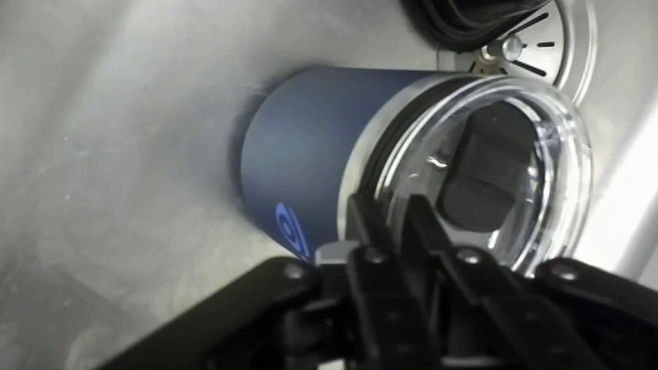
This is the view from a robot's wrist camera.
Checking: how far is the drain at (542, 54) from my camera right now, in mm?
approx. 351 mm
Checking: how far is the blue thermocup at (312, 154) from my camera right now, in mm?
approx. 210 mm
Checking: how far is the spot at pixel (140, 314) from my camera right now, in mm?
approx. 262 mm
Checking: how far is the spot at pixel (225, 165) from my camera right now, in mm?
approx. 266 mm
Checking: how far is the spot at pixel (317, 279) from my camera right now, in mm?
approx. 121 mm
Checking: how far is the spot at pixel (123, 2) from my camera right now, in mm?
approx. 227 mm
